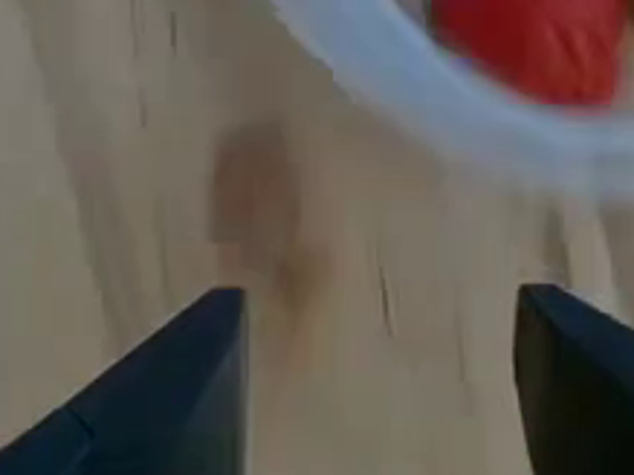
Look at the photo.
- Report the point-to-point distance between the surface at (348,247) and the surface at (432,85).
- Roughly 3.4 centimeters in a straight line.
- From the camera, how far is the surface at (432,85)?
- The depth is 16.1 centimeters.
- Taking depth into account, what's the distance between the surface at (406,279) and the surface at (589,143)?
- I'd say 4.1 centimeters.
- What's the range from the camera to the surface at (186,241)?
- Somewhere near 16.7 centimeters.
